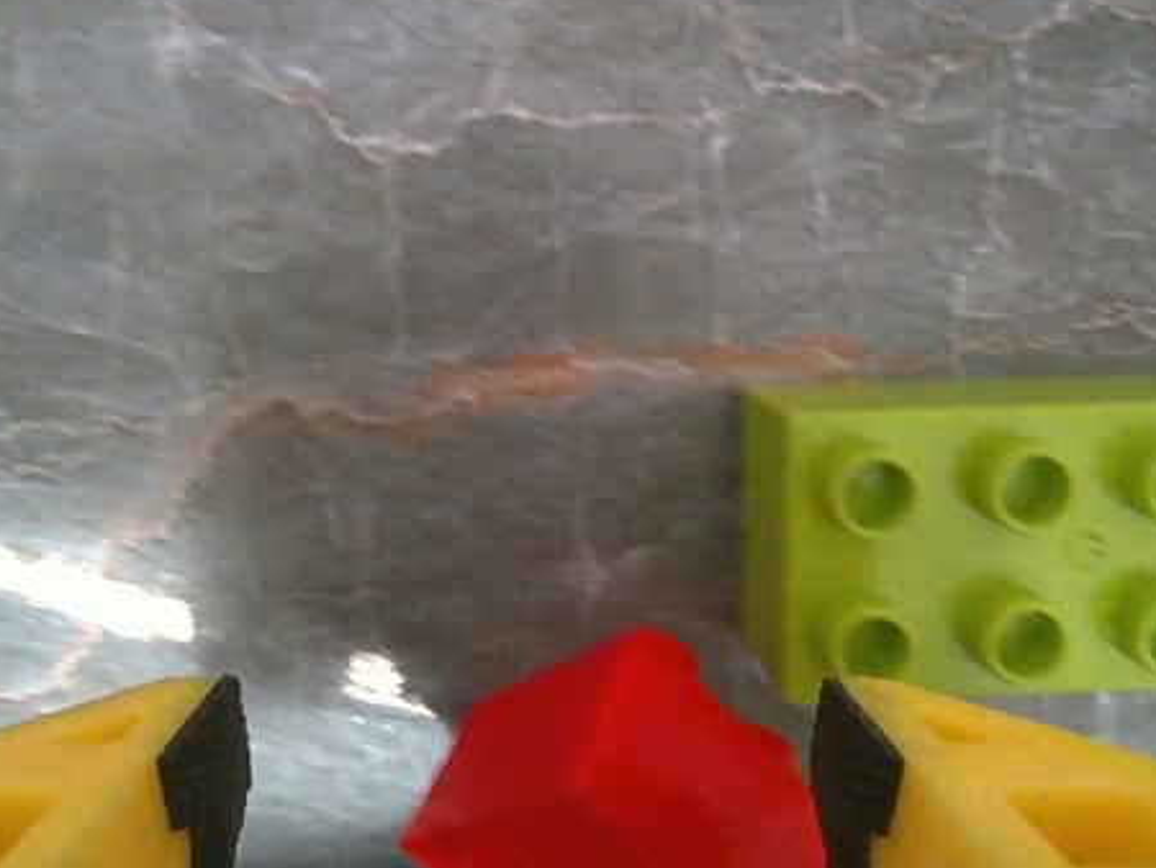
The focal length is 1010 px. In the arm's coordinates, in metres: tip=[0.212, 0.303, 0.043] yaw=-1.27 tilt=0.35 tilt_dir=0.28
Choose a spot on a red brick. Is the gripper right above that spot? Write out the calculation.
Red brick: at (630, 830)
Spot straight below the gripper: (525, 609)
Gap right in the picture ≈ 0.009 m
Gap up in the picture ≈ -0.010 m
Picture right, in the arm's axes = (cos(yaw), sin(yaw)) = (cos(-1.27), sin(-1.27)) = (0.296, -0.955)
Picture up, in the arm's axes = (-sin(yaw), cos(yaw)) = (0.955, 0.296)
Move = gap right × picture right + gap up × picture up = 0.009 × (0.296, -0.955) + (-0.010) × (0.955, 0.296) = (-0.007, -0.012) m
New position = tip + move = (0.212, 0.303) + (-0.007, -0.012) = (0.205, 0.291) m
Length of the move = √((-0.007)² + (-0.012)²) = 0.014 m
Lined up (within 0.02 m)? 0.014 < 0.02, so yes
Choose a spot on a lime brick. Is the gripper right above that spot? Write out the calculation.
Lime brick: at (1051, 535)
Spot straight below the gripper: (525, 609)
Gap right in the picture ≈ 0.054 m
Gap up in the picture ≈ 0.015 m
Picture right, in the arm's axes = (cos(yaw), sin(yaw)) = (cos(-1.27), sin(-1.27)) = (0.296, -0.955)
Picture up, in the arm's axes = (-sin(yaw), cos(yaw)) = (0.955, 0.296)
Move = gap right × picture right + gap up × picture up = 0.054 × (0.296, -0.955) + 0.015 × (0.955, 0.296) = (0.030, -0.047) m
New position = tip + move = (0.212, 0.303) + (0.030, -0.047) = (0.242, 0.256) m
Length of the move = √(0.030² + (-0.047)²) = 0.056 m
Lined up (within 0.02 m)? 0.056 ≥ 0.02, so no
